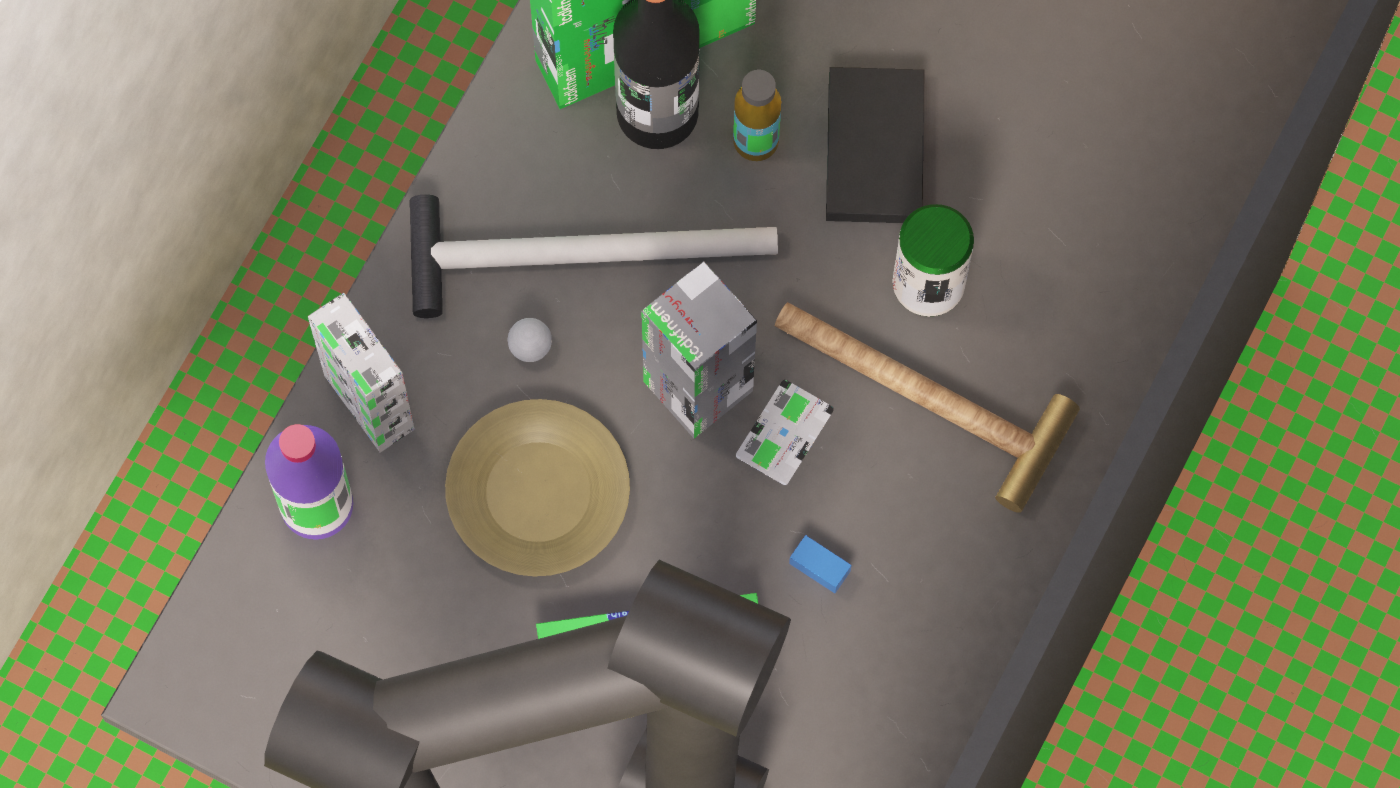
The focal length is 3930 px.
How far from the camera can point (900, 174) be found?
3.588m

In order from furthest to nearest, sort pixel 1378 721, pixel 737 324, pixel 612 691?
pixel 1378 721 → pixel 737 324 → pixel 612 691

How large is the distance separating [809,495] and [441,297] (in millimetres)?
379

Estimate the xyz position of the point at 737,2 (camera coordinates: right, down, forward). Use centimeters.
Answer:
(3.4, -35.7, 358.8)

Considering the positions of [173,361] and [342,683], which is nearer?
[342,683]

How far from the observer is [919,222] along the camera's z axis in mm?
3468

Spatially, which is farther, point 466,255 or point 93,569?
point 93,569

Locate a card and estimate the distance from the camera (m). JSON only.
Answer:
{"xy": [784, 432], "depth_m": 3.535}

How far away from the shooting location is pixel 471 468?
3.512 meters

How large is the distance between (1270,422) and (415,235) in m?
1.247

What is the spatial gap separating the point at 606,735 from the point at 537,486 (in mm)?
235

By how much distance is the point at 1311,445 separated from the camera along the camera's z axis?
14.453 feet

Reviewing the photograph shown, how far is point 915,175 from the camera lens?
3588 millimetres

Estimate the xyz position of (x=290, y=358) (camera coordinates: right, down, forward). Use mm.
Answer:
(-461, -40, 4431)

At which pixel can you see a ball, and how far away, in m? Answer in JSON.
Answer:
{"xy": [529, 340], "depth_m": 3.520}

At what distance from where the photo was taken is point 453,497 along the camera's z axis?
349.8 centimetres

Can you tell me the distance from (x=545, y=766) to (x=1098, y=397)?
60.0 cm

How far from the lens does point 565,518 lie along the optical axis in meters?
3.506

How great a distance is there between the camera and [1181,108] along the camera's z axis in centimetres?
363.3
